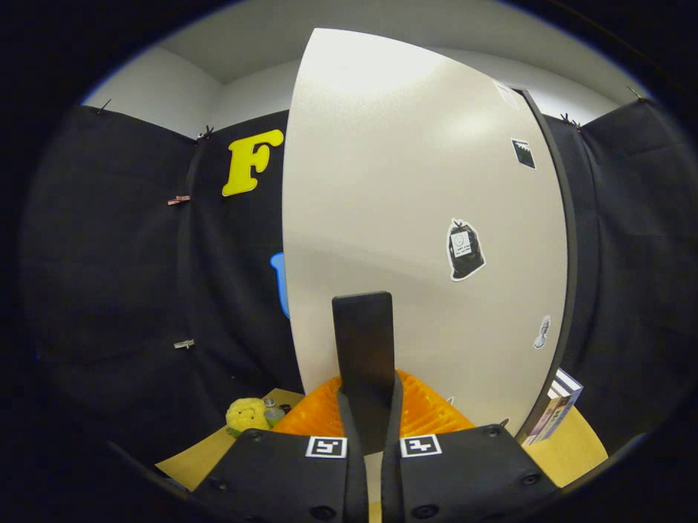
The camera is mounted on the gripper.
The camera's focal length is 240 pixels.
1. What distance is the spot at x=265, y=234 from the camera at? Report lengths in centimetres.
81 centimeters.
2. How far back from the lens is the yellow plush toy at x=246, y=415? Report lengths in centimetres.
52 centimeters.
3. How far is the spot at x=237, y=416 from where the picture was taken? Report lengths in centimetres.
51 centimeters.
4. Can you tell how far the spot at x=222, y=396 is from the camera? Report lengths in centimetres.
81 centimeters.
5. The yellow plush toy at x=246, y=415 to the spot at x=222, y=396, how far? Report lengths in centimetres.
43 centimeters.
6. Distance of the spot at x=240, y=397 relative to the spot at x=237, y=416? Report lengths in centimetres.
38 centimeters.
7. distance camera the spot at x=252, y=251
Report lengths in centimetres.
82 centimeters.
